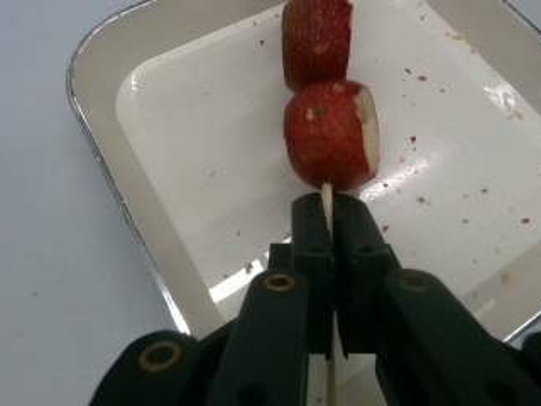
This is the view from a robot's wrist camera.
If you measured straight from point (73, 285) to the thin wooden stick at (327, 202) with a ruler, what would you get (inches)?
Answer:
3.1 in
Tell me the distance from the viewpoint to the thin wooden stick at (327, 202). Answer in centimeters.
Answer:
9.4 cm
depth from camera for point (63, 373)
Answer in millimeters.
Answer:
103 mm
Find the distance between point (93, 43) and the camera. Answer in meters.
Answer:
0.124 m
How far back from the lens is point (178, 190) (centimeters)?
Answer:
12.1 cm
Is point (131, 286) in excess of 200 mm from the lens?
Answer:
no
